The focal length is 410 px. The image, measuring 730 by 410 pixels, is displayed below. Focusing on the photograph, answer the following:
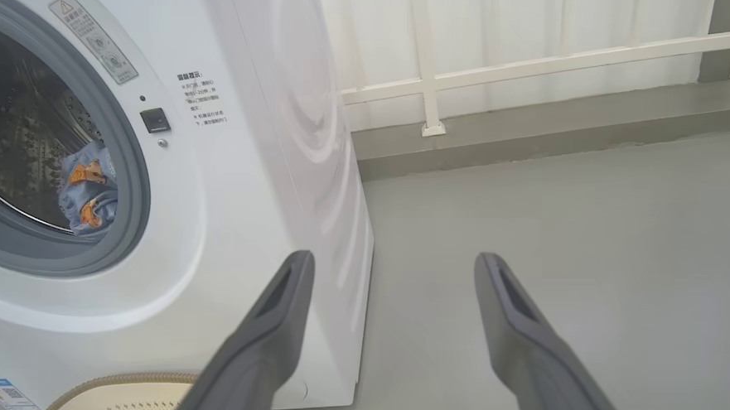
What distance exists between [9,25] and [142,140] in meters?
0.139

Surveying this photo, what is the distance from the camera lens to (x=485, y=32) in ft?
4.107

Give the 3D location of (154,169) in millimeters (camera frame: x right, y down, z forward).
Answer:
(-220, -36, 429)

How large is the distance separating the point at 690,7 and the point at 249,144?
140.1 centimetres

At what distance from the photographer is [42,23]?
365mm

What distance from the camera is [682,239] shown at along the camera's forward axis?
0.781 m

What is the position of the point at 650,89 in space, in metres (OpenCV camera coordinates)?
(0.947, -0.385, 1.323)

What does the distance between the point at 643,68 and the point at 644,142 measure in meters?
0.311

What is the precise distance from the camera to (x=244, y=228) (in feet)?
1.418

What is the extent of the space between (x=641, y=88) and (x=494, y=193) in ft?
2.370

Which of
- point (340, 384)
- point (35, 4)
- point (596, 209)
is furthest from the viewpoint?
point (596, 209)

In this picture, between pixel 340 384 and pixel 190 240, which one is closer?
pixel 190 240

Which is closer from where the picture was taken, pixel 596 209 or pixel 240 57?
pixel 240 57

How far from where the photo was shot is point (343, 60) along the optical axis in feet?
4.357

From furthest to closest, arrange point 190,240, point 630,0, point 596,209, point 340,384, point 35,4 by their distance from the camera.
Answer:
point 630,0 → point 596,209 → point 340,384 → point 190,240 → point 35,4

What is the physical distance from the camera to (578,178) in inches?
42.04

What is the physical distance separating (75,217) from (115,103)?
22.4cm

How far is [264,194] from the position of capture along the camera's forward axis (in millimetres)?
410

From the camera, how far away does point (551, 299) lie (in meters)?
0.719

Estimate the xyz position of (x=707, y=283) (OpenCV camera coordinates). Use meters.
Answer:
(0.601, 0.138, 0.672)

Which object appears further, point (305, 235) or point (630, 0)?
point (630, 0)

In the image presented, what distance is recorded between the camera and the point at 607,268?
0.755m

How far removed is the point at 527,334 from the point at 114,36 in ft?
1.366
